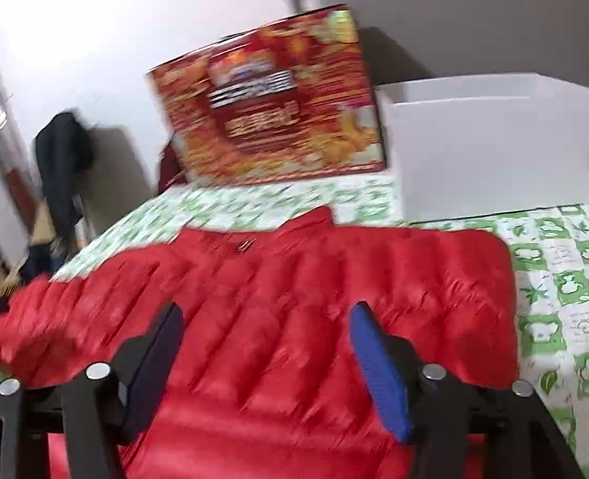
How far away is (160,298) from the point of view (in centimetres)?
28.5

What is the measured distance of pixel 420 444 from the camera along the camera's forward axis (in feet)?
0.178

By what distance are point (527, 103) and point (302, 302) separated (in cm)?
30.0

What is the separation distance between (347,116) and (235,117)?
19.1cm

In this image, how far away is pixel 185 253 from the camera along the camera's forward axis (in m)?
0.359

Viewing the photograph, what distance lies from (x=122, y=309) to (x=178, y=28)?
0.650 metres

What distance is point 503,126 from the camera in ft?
0.884

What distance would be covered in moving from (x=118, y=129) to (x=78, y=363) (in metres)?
0.769

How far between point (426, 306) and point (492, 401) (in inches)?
5.58

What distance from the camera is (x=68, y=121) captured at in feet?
2.496

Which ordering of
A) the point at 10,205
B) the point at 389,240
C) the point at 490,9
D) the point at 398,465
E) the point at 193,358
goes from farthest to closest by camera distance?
1. the point at 10,205
2. the point at 490,9
3. the point at 389,240
4. the point at 193,358
5. the point at 398,465

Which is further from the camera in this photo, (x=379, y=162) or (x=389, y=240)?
(x=379, y=162)

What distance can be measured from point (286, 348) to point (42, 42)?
119.4 centimetres

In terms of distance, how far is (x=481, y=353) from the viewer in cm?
15.7

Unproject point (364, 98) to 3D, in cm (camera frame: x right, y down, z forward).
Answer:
(11.1, -21.5, 45.4)

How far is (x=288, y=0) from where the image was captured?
0.520 meters

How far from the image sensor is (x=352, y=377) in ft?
0.607

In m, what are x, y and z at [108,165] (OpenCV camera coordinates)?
(-0.586, -0.236, 0.881)

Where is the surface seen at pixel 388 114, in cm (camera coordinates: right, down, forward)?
(9.9, -12.8, 30.4)

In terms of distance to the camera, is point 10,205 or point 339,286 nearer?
point 339,286

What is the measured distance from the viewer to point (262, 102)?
49.4cm

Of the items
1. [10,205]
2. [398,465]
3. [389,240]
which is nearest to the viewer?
[398,465]
